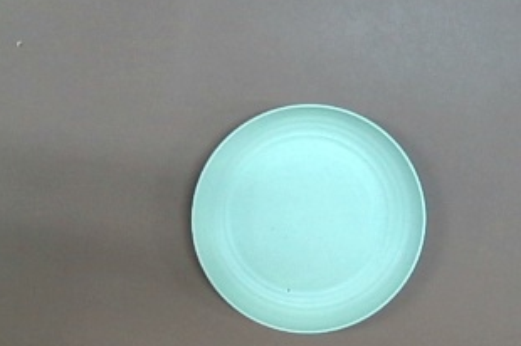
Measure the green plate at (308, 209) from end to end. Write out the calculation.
Real span ≈ 22.4 cm
Endpoints: (192, 219), (424, 219)
Apparent span = 424 - 192 = 232 px
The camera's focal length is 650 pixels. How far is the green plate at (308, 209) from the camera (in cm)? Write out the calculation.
Distance = focal length × real span / apparent span = 650 × 22.4 / 232 = 62.8 cm
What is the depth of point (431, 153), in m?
0.633
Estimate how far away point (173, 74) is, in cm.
62.4
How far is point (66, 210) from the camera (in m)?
0.647
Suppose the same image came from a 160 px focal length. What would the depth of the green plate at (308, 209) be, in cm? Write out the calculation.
Distance = focal length × real span / apparent span = 160 × 22.4 / 232 = 15.4 cm
